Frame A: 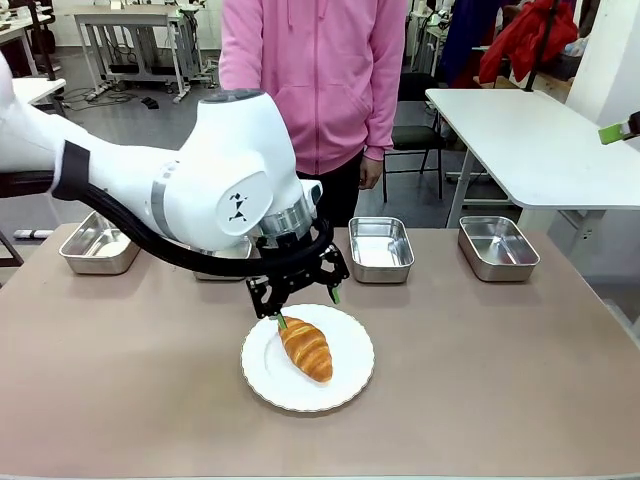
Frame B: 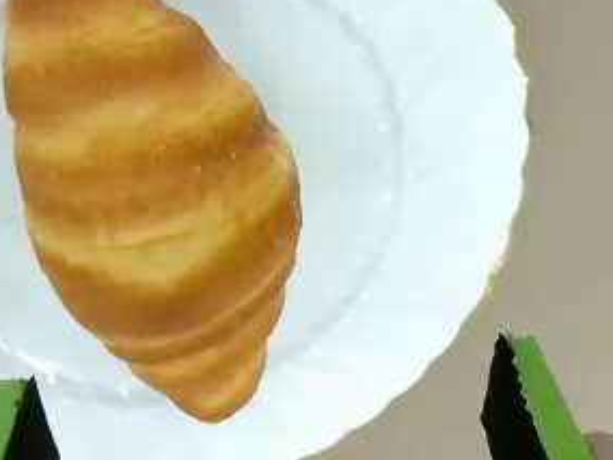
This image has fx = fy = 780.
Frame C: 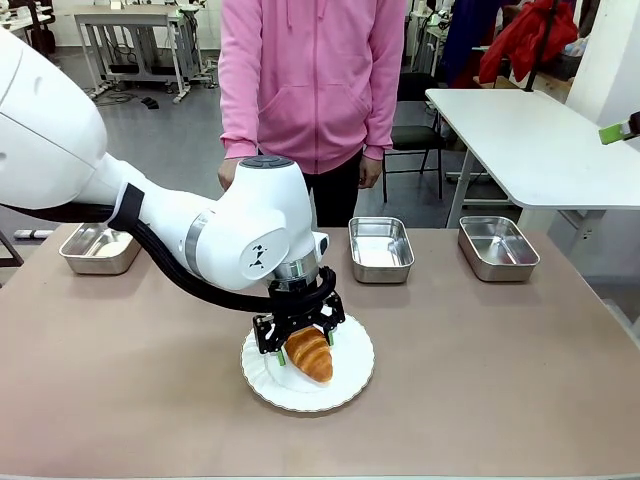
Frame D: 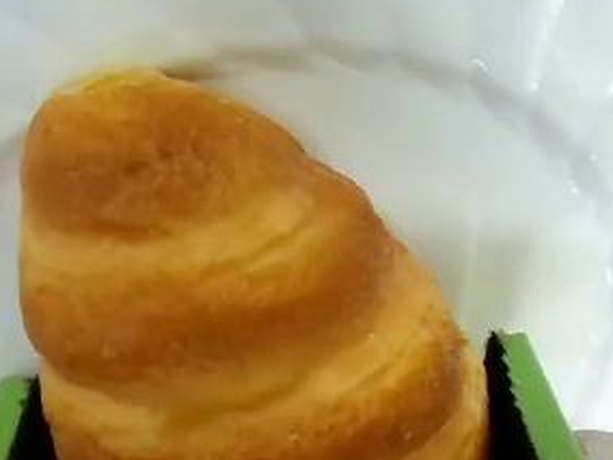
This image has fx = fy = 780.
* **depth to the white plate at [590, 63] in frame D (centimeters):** 11
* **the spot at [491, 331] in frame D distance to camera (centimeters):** 15
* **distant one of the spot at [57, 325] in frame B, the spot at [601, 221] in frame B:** spot at [601, 221] in frame B
